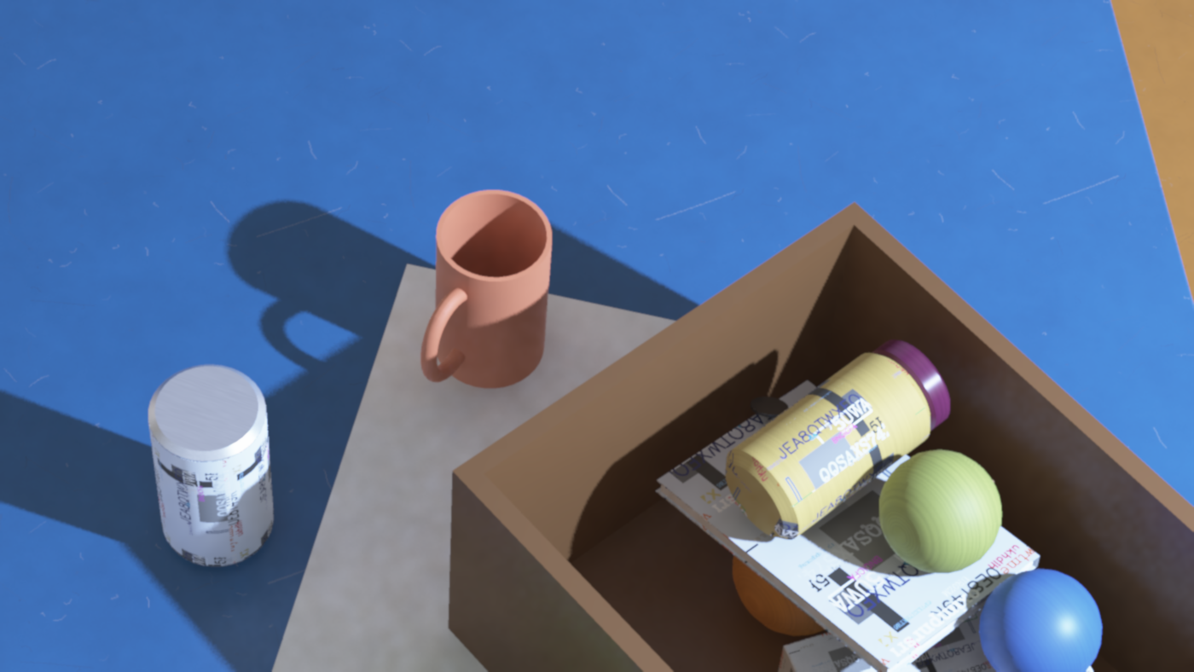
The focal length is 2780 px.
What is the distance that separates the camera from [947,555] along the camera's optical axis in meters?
1.516

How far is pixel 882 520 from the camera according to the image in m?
1.539

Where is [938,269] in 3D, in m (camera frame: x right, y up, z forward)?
(0.222, 0.044, 1.810)

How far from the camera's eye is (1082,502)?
61.87 inches

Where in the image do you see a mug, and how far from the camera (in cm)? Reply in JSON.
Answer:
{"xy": [484, 310], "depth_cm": 166.8}

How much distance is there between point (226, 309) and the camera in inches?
69.26

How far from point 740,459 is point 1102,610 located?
0.245m

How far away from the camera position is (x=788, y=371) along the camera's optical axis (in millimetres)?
1691

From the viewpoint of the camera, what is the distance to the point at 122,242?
1.785m

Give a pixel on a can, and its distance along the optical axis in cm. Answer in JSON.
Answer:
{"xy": [211, 464], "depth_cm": 155.5}

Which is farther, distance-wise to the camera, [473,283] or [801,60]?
[801,60]

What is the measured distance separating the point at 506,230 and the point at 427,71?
0.216m

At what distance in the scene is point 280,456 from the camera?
66.81 inches

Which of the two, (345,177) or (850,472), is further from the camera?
(345,177)

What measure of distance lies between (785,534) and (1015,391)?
154 mm

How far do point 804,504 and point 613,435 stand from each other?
0.396 feet

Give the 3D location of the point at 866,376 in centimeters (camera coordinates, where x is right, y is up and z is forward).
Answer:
(15.1, -2.3, 156.0)

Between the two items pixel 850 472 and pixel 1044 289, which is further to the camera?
pixel 1044 289

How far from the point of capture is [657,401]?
158.8cm
